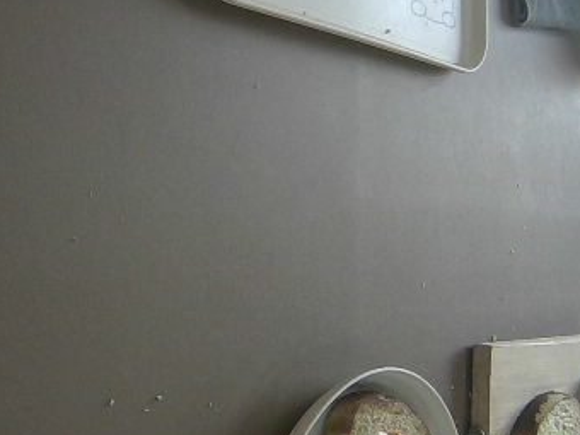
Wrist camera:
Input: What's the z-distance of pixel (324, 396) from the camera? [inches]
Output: ~17.9 in.
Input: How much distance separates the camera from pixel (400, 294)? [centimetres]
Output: ~54.8 cm.
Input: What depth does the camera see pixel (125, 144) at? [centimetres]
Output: ~37.7 cm.
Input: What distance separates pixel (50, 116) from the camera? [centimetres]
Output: ~34.7 cm.
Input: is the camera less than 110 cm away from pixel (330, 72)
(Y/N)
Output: Y.
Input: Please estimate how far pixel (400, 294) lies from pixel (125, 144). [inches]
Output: ~9.7 in.
